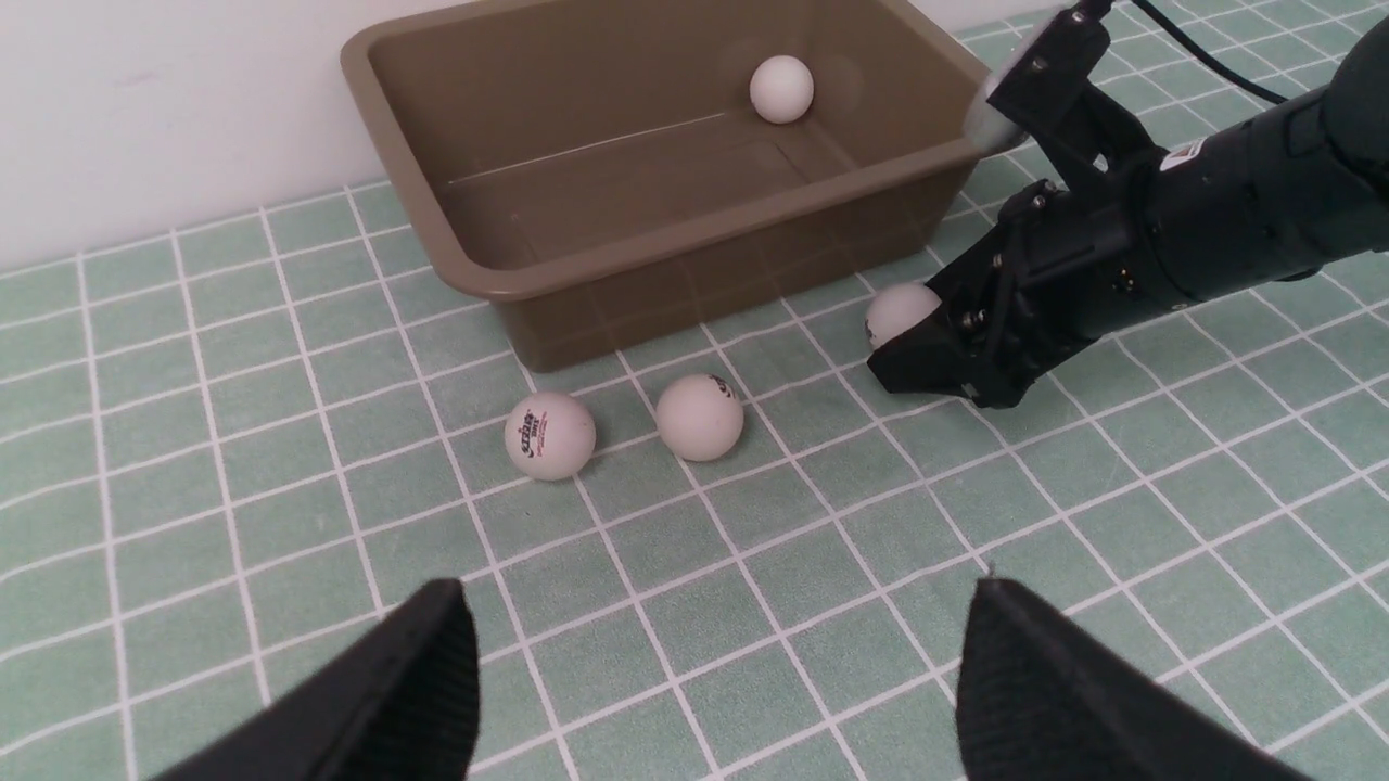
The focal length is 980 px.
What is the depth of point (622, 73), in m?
0.587
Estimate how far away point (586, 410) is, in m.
0.432
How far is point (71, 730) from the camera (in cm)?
35.9
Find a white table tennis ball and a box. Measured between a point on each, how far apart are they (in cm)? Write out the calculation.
White table tennis ball: pixel (697, 408), depth ≈ 42.7 cm
Box: pixel (624, 209), depth ≈ 56.8 cm
Gap in the image plane ≈ 12.2 cm
Depth gap = 56.8 - 42.7 = 14.1 cm
Total distance = sqrt(gap in the image plane^2 + depth gap^2) = sqrt(12.2^2 + 14.1^2) = 18.6 cm
